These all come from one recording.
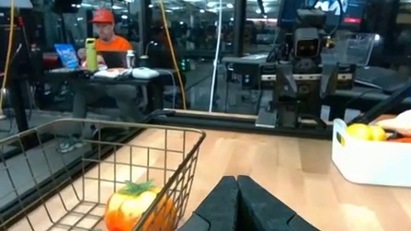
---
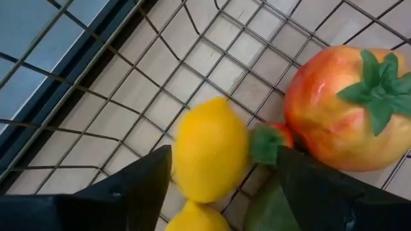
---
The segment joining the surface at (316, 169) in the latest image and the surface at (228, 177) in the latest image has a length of 2.4 inches.
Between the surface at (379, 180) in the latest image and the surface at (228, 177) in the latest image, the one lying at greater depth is the surface at (379, 180) in the latest image.
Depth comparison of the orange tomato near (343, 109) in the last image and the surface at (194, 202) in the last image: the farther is the surface at (194, 202) in the last image.
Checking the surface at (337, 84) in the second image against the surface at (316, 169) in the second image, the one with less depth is the surface at (316, 169) in the second image.
